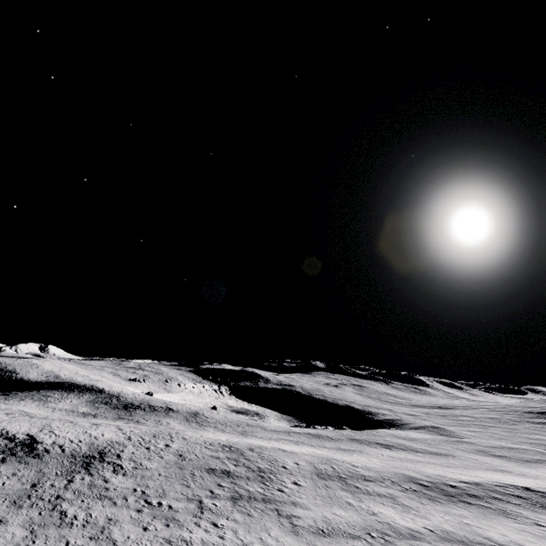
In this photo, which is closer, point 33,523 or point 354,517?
point 33,523

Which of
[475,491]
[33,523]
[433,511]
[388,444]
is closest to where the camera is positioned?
[33,523]

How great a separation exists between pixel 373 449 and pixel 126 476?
184 feet

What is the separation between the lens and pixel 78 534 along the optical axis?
713 inches

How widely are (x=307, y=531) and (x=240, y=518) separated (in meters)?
5.33

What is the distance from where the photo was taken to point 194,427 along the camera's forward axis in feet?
236

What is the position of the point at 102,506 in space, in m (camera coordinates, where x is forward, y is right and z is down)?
(22.20, -13.65, 18.93)

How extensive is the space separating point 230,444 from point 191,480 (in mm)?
17980

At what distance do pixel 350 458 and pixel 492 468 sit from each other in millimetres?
30129

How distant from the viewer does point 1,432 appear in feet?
118

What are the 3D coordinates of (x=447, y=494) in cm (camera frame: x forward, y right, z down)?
(3172, 1961, 2531)

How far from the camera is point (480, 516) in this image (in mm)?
26816

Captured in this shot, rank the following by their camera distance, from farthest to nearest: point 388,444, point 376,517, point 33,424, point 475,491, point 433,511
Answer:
point 388,444 → point 33,424 → point 475,491 → point 433,511 → point 376,517

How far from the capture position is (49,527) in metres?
18.7

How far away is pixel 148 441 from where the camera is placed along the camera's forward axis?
133 ft

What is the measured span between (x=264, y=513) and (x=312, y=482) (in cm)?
1092

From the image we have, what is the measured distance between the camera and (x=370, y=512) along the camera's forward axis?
83.4 feet

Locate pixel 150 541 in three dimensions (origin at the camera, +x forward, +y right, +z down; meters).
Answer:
(17.91, -7.92, 17.59)

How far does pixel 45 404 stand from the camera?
77.9m

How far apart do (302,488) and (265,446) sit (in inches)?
796

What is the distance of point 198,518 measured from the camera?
846 inches

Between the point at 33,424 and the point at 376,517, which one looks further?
the point at 33,424
